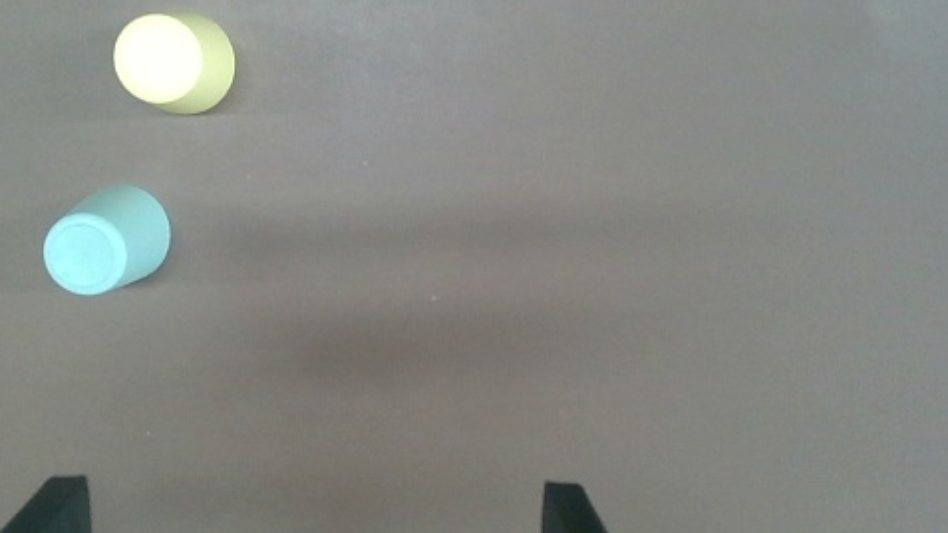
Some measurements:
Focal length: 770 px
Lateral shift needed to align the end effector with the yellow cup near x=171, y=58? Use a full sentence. The left-right offset of the yellow cup near x=171, y=58 with respect to the end effector is 117 millimetres to the left.
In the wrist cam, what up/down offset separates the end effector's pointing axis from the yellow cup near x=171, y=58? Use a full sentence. In the gripper frame, the vertical correction needed to align with the yellow cup near x=171, y=58 is 124 millimetres up.
